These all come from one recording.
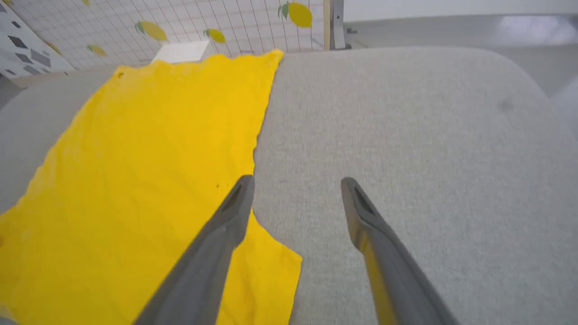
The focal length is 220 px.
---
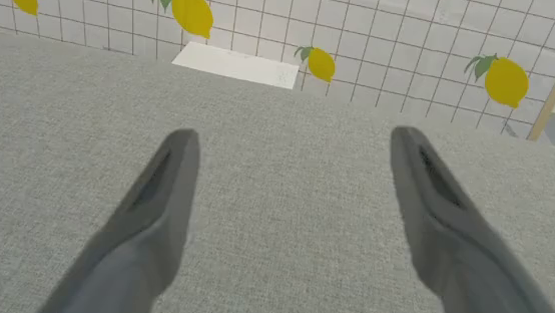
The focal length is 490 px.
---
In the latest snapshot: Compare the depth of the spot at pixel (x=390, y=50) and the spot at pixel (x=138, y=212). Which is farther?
The spot at pixel (x=390, y=50)
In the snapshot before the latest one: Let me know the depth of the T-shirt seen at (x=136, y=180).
Approximately 10.6in
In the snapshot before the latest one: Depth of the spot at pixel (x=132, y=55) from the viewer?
Approximately 38.5in
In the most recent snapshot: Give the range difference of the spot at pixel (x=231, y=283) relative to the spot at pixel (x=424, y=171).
Approximately 5.5in
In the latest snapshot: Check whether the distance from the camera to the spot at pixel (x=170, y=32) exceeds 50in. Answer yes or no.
No
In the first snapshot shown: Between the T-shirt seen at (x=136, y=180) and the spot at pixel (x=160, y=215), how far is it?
Approximately 2.6in
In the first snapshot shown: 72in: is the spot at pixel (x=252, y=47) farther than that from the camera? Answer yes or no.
No
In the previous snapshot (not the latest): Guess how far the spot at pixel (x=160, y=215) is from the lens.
Approximately 9.5in
